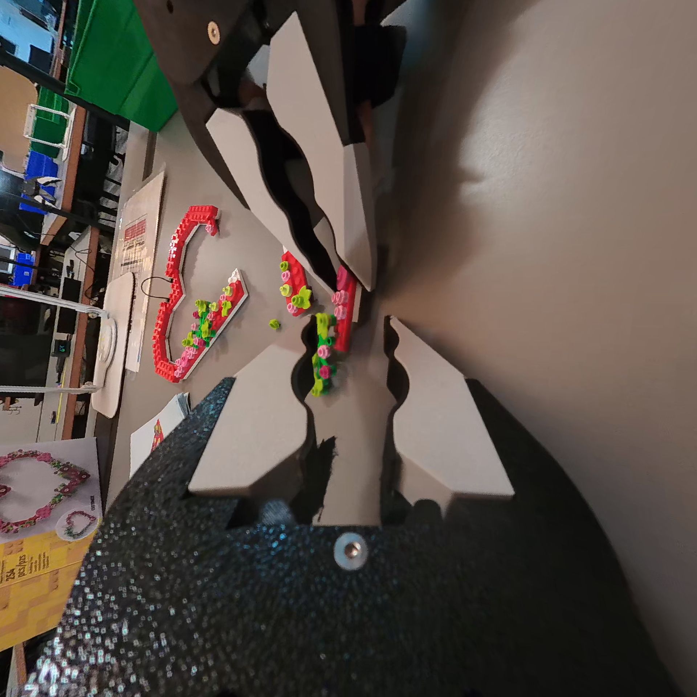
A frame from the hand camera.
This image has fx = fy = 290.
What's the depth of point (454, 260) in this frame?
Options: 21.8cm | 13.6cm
13.6cm
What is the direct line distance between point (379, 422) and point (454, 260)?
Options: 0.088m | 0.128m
0.088m
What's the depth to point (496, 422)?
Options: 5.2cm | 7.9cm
7.9cm
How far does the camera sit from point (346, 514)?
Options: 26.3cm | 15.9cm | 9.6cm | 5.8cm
15.9cm
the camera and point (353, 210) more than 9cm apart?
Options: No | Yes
Yes
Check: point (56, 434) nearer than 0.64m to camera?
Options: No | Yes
No
